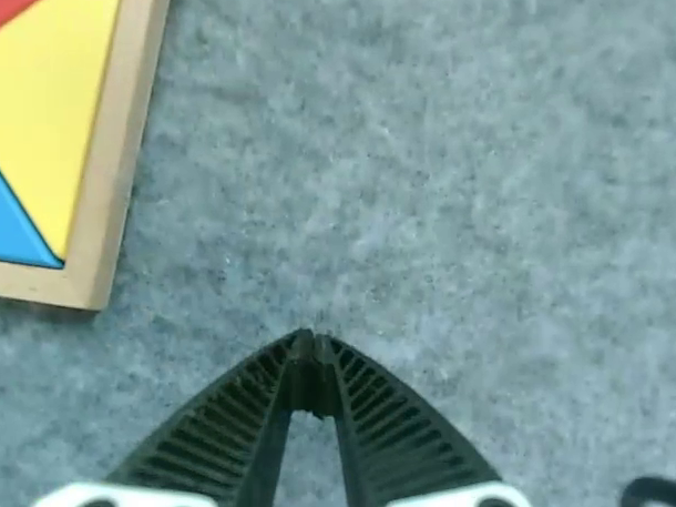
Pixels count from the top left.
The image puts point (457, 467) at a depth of 8.3 cm.
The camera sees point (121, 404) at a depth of 13.5 cm.
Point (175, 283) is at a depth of 13.9 cm.
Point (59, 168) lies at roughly 13.6 cm from the camera.
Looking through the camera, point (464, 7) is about 14.3 cm away.
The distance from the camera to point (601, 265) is 13.1 cm.
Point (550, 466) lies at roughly 12.6 cm from the camera.
